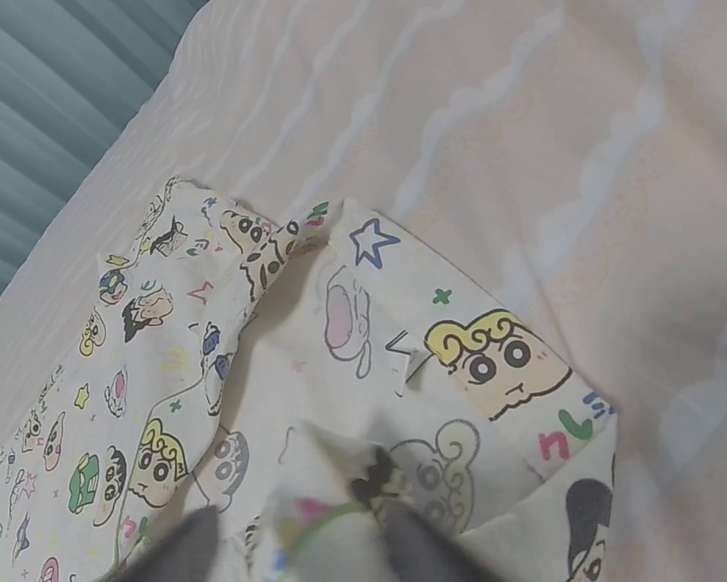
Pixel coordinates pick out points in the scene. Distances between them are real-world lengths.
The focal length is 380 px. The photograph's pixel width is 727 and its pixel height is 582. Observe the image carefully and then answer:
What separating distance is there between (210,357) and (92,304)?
28.5cm

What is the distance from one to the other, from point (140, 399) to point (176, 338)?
4.8 centimetres

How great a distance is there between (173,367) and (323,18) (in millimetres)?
305

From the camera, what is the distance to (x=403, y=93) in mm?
213

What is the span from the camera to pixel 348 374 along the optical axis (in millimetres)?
155

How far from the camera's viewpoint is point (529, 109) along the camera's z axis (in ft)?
0.55

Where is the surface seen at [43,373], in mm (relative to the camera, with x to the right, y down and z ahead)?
(-386, 99, 356)

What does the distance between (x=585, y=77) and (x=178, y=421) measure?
0.872ft

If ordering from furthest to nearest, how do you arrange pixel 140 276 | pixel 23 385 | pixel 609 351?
pixel 23 385 → pixel 140 276 → pixel 609 351

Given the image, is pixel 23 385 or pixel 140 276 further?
pixel 23 385

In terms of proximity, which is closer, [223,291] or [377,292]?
[377,292]

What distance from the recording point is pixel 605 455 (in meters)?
0.09

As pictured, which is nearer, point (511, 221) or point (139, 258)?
point (511, 221)

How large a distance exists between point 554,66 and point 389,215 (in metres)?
0.12

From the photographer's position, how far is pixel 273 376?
17.6 centimetres

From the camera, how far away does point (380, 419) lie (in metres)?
0.13

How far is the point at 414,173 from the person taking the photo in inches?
7.37

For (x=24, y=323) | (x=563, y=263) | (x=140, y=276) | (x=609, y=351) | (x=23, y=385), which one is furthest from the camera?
(x=24, y=323)

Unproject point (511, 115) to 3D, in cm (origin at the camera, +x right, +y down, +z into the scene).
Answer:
(7.2, -8.2, 17.1)

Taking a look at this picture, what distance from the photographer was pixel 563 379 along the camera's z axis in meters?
0.11

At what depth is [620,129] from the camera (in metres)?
0.14

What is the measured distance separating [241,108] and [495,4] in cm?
25.5

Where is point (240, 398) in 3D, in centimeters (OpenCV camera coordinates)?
(-6.1, 5.4, 17.9)
